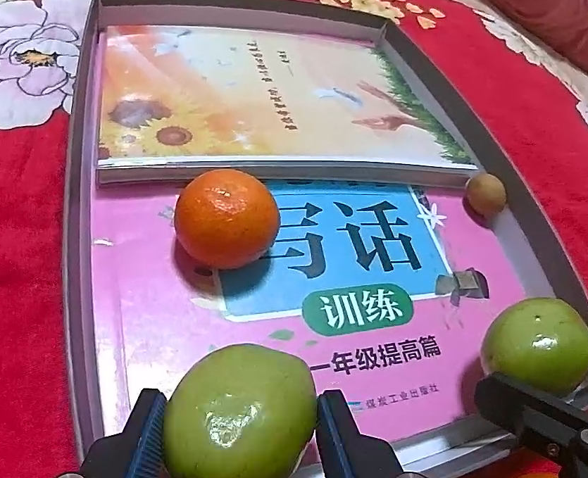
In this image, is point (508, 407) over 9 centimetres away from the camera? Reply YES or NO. YES
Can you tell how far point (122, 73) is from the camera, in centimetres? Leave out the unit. 21.6
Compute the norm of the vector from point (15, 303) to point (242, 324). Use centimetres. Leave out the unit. 8.8
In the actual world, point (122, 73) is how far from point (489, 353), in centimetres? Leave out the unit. 22.6
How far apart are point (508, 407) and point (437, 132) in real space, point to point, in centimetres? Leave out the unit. 17.8
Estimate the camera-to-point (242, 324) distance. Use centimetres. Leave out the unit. 15.8
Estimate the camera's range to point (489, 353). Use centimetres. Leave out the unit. 15.0
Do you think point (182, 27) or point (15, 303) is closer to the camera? point (15, 303)
